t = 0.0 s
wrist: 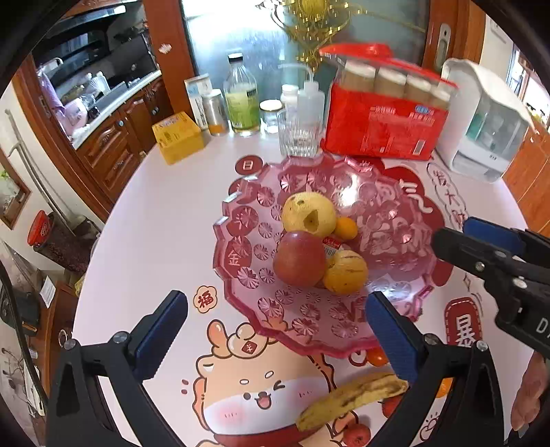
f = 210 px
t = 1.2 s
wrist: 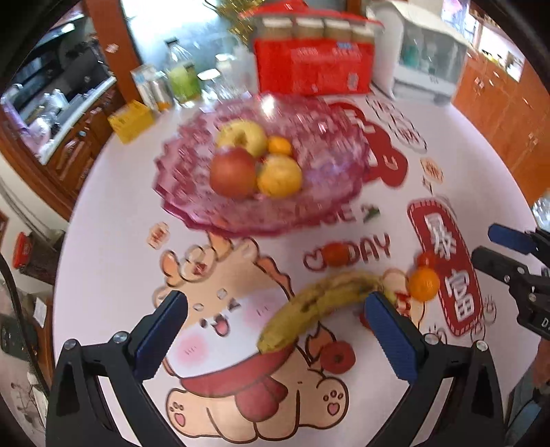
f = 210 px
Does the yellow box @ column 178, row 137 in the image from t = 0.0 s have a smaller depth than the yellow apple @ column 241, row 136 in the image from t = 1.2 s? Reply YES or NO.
NO
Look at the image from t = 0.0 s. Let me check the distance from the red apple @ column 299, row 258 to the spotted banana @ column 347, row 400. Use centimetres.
approximately 17.1 cm
